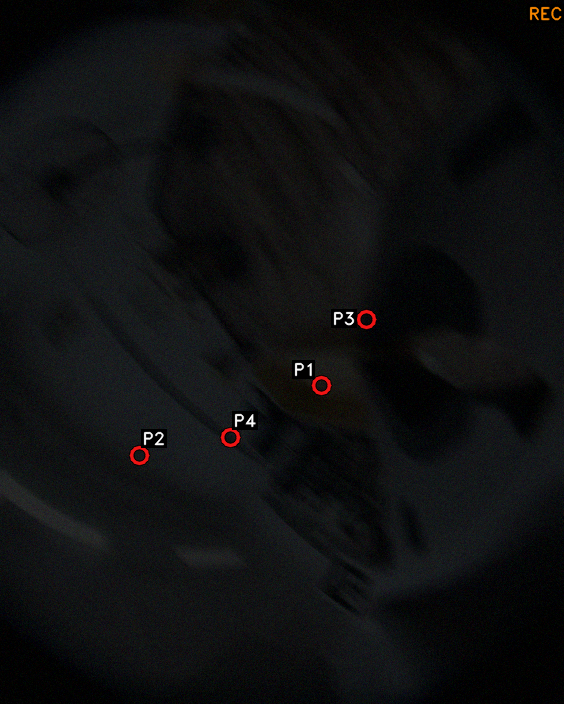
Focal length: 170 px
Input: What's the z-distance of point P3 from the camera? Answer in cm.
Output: 9 centimeters
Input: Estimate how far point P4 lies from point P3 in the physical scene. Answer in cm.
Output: 358 centimeters
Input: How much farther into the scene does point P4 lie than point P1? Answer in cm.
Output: 285 centimeters
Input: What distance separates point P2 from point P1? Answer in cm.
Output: 339 centimeters
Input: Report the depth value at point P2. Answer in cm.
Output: 198 centimeters
